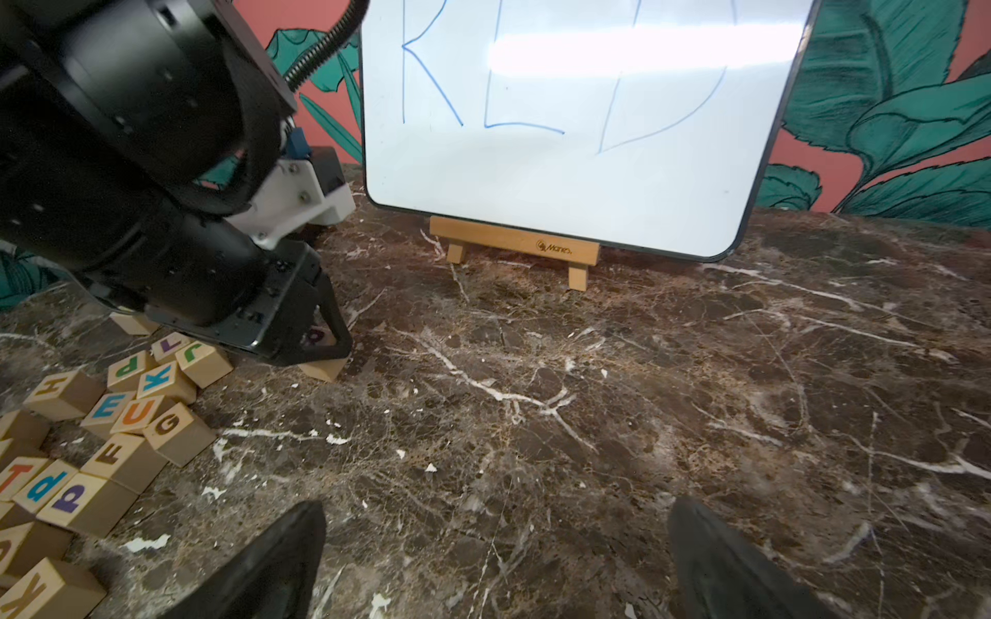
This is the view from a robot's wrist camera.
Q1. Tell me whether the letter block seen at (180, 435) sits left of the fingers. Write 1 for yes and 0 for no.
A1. 1

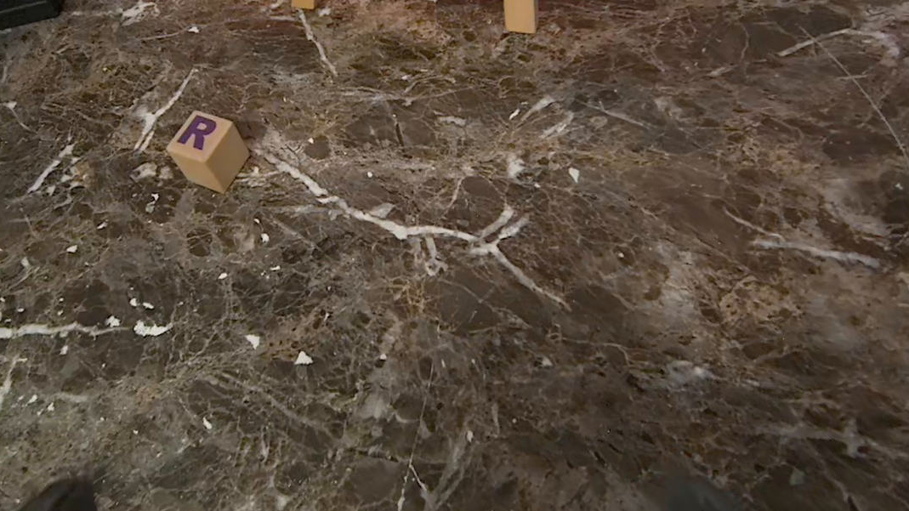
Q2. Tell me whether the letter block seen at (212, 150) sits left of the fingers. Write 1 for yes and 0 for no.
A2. 1

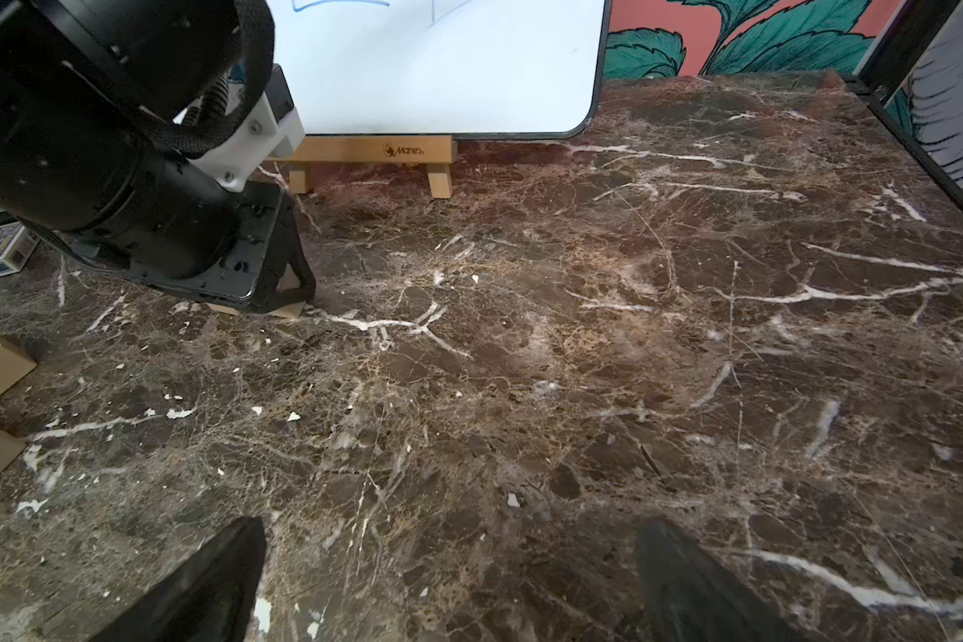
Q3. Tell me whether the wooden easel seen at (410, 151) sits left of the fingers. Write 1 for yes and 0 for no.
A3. 1

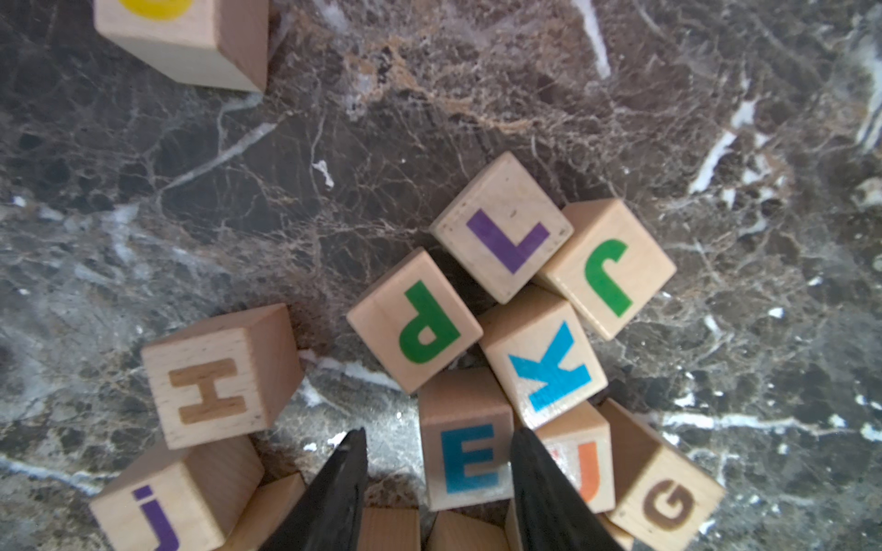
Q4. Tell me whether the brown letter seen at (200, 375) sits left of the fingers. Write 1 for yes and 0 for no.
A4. 1

